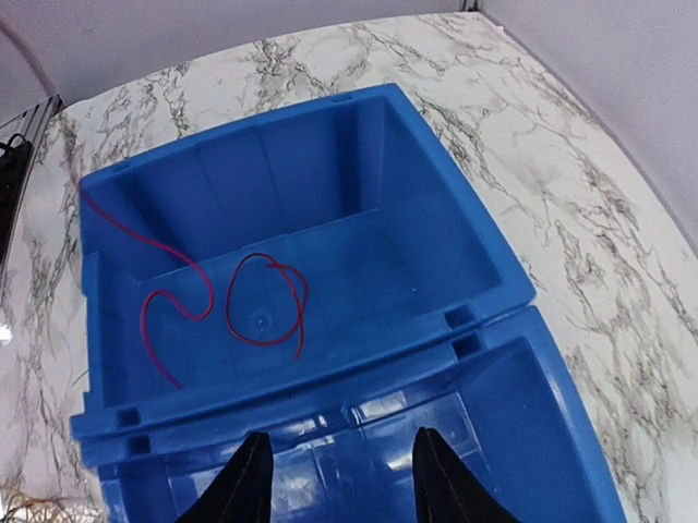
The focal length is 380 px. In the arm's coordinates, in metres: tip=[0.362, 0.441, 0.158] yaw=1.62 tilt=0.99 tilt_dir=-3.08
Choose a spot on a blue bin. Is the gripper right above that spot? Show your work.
Blue bin: at (340, 185)
Going straight down, the gripper lands at: (347, 455)
Gap right in the image: about 0.000 m
Gap up in the image: about 0.175 m
Image right, in the arm's axes = (cos(yaw), sin(yaw)) = (cos(1.62), sin(1.62)) = (-0.049, 0.999)
Image up, in the arm's axes = (-sin(yaw), cos(yaw)) = (-0.999, -0.049)
Move = gap right * image right + gap up * image up = 0.000 * (-0.049, 0.999) + 0.175 * (-0.999, -0.049) = (-0.175, -0.009) m
Target = tip + move = (0.362, 0.441) + (-0.175, -0.009) = (0.187, 0.432) m
Distance to move = sqrt((-0.175)^2 + (-0.009)^2) = 0.175 m
Lined up (within 0.02 m)? 0.175 >= 0.02, so no
